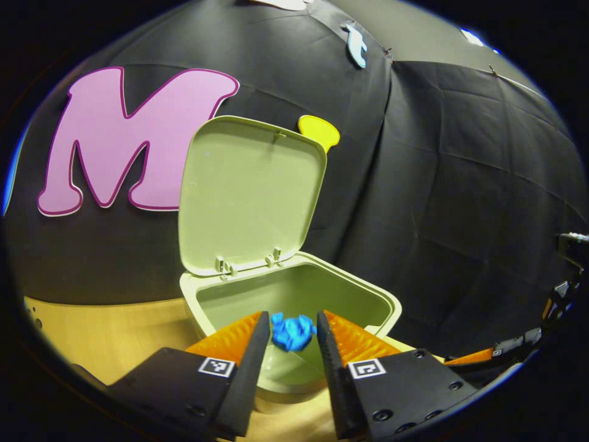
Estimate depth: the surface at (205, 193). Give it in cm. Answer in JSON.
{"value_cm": 18.1}
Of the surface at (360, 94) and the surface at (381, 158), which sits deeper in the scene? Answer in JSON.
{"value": "surface at (381, 158)"}
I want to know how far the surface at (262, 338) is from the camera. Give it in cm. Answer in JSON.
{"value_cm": 10.7}
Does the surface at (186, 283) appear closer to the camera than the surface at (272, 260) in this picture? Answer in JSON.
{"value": true}
